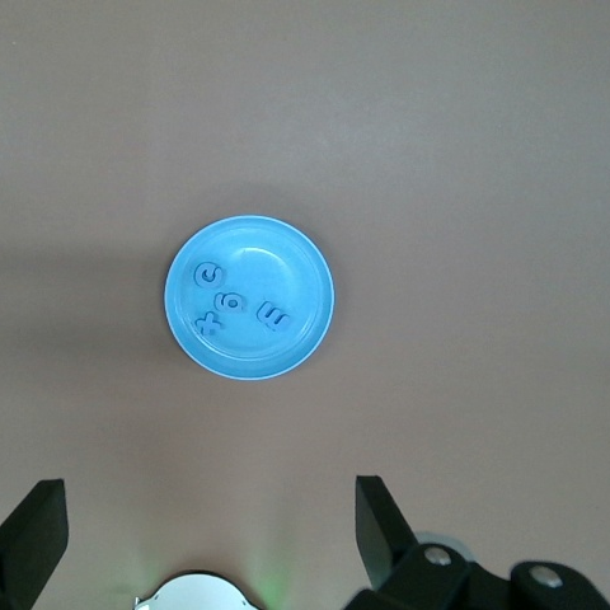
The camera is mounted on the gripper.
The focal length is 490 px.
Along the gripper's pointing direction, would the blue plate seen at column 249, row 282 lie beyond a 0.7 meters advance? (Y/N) N
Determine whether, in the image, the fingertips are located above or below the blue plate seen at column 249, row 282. below
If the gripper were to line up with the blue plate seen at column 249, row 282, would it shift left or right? right
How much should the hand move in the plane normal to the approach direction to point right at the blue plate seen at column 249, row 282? right 0.023 meters, then up 0.039 meters
